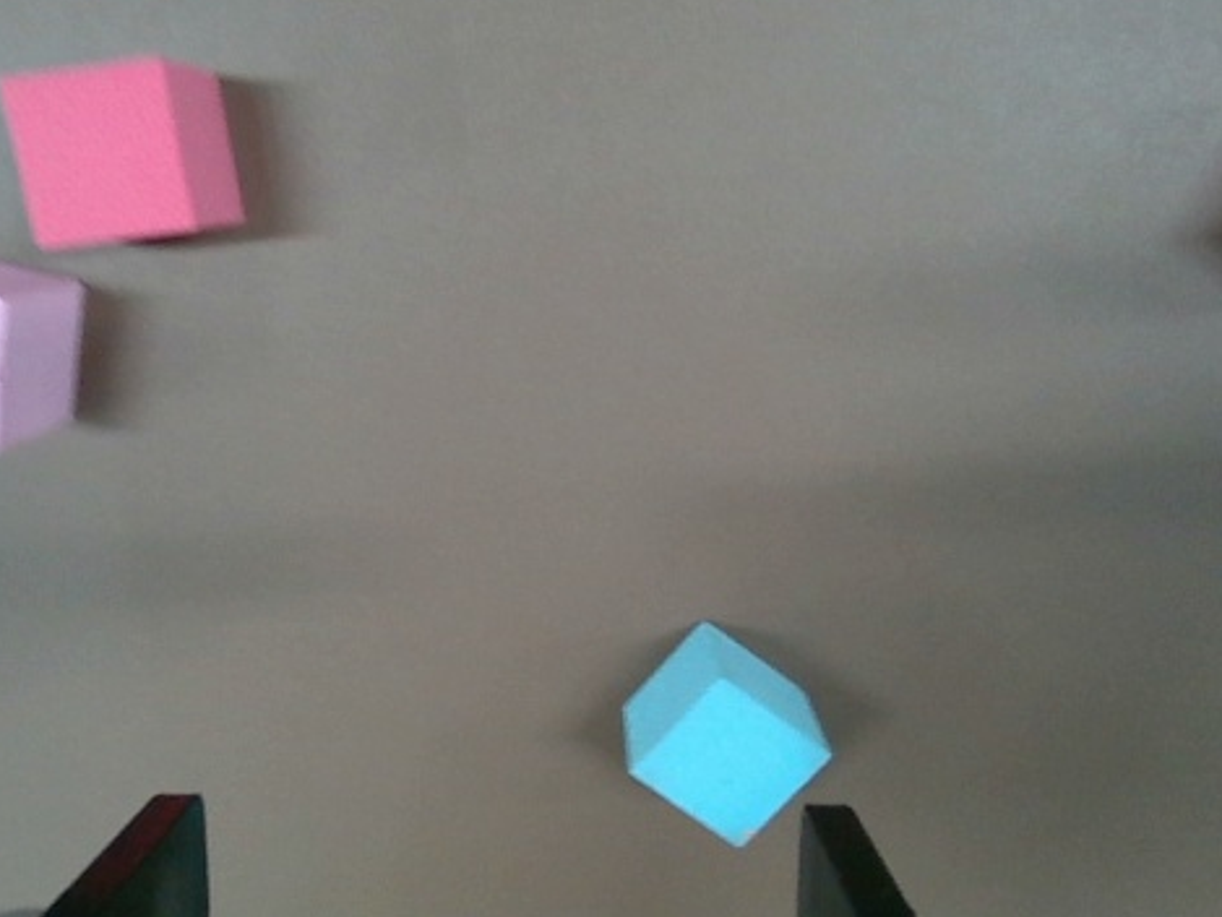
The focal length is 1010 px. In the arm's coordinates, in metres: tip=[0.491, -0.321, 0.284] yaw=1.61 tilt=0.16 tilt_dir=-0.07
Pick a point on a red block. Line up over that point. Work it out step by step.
Red block: pixel (118, 149)
Where the gripper would land: (555, 451)
Offset right in the image ~ -0.152 m
Offset up in the image ~ 0.128 m
Image right, in the arm's axes = (cos(yaw), sin(yaw)) = (cos(1.61), sin(1.61)) = (-0.039, 0.999)
Image up, in the arm's axes = (-sin(yaw), cos(yaw)) = (-0.999, -0.039)
Move = offset right * image right + offset up * image up = -0.152 * (-0.039, 0.999) + 0.128 * (-0.999, -0.039) = (-0.122, -0.157) m
Target = tip + move = (0.491, -0.321) + (-0.122, -0.157) = (0.369, -0.478) m
Length of the move = sqrt((-0.122)**2 + (-0.157)**2) = 0.199 m
Already lined up (within 0.02 m)? 0.199 >= 0.02, so no
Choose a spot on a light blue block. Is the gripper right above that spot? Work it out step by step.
Light blue block: pixel (723, 735)
Where the gripper would land: (555, 451)
Offset right in the image ~ 0.068 m
Offset up in the image ~ -0.111 m
Image right, in the arm's axes = (cos(yaw), sin(yaw)) = (cos(1.61), sin(1.61)) = (-0.039, 0.999)
Image up, in the arm's axes = (-sin(yaw), cos(yaw)) = (-0.999, -0.039)
Move = offset right * image right + offset up * image up = 0.068 * (-0.039, 0.999) + (-0.111) * (-0.999, -0.039) = (0.108, 0.072) m
Target = tip + move = (0.491, -0.321) + (0.108, 0.072) = (0.599, -0.249) m
Length of the move = sqrt(0.108**2 + 0.072**2) = 0.130 m
Lined up (within 0.02 m)? 0.130 >= 0.02, so no
